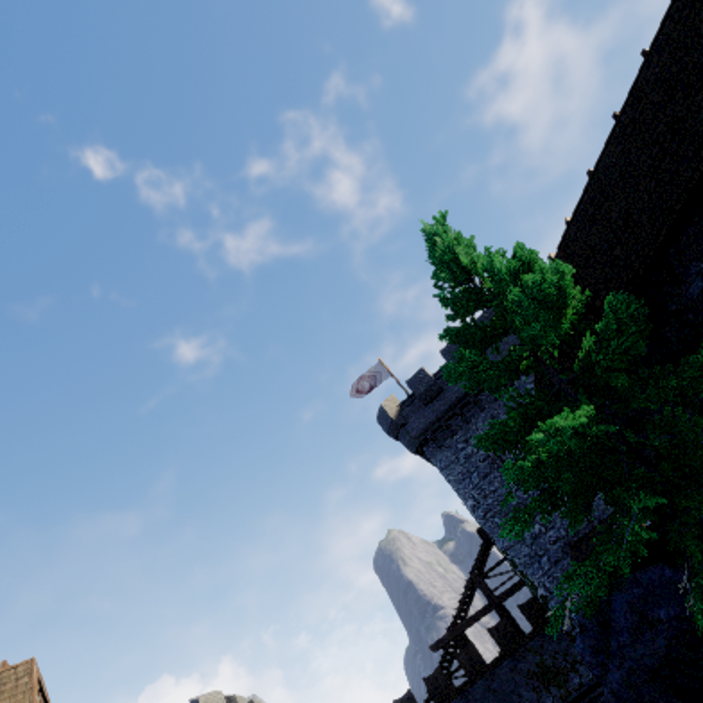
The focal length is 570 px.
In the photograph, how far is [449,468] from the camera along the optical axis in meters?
30.7

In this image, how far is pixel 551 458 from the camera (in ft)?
27.9

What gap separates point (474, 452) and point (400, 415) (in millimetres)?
4523

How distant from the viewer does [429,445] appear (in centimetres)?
3174

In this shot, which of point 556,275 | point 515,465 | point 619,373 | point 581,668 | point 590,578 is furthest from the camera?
point 581,668

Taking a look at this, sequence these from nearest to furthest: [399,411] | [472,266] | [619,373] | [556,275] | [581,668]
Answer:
[619,373]
[556,275]
[472,266]
[581,668]
[399,411]

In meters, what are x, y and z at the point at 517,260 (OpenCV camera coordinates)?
(2.87, -1.60, 10.27)

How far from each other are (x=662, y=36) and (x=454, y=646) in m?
29.5

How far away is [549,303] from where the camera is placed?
31.5ft

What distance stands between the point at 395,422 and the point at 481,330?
71.4 feet

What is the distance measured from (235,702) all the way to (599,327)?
105 ft

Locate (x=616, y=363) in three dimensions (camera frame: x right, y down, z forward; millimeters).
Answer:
(4125, 171, 9396)

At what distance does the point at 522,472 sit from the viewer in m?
8.41

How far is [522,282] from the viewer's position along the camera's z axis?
956 centimetres

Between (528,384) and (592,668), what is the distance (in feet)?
69.8

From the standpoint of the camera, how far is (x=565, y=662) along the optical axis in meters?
26.8

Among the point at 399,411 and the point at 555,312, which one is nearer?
the point at 555,312

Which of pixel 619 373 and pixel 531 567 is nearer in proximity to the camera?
pixel 619 373

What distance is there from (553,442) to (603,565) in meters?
1.61

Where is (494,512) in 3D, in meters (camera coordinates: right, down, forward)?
(6.80, 7.76, 28.77)

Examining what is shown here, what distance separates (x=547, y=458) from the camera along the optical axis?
28.3 feet

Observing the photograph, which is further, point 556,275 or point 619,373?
point 556,275

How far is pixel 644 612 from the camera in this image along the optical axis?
8.31 metres
